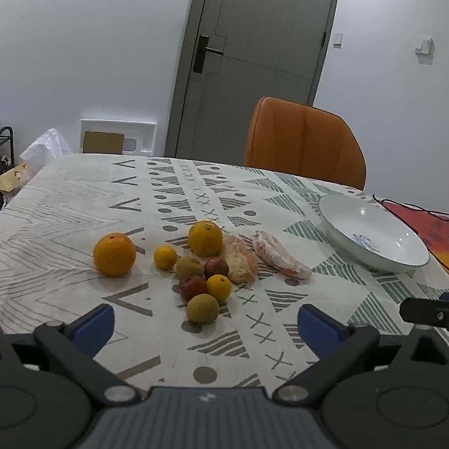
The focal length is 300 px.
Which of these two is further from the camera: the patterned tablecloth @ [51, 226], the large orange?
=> the patterned tablecloth
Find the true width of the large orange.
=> about 4.2 cm
